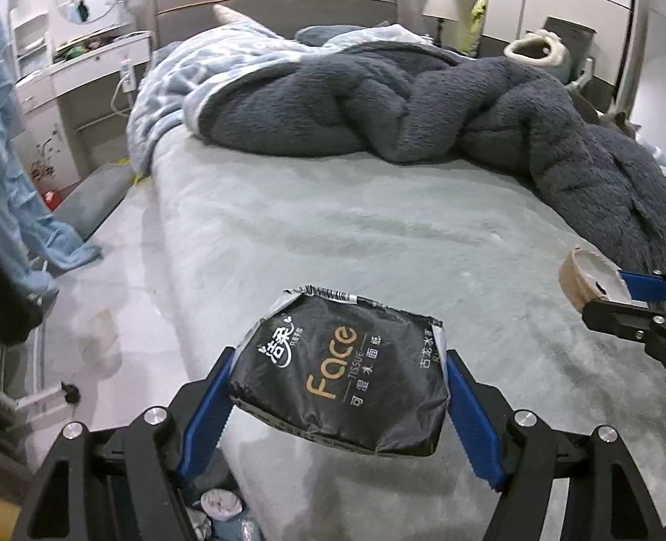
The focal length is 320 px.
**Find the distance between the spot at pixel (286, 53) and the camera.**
~47 cm

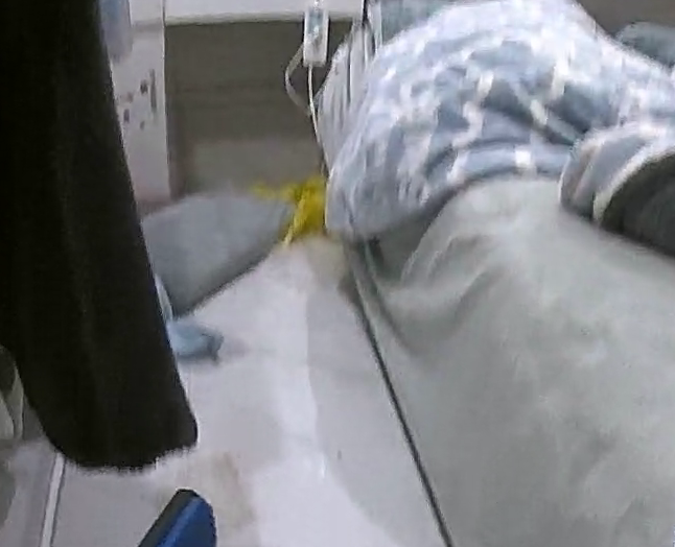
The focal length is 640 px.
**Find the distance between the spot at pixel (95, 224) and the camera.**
~43 cm

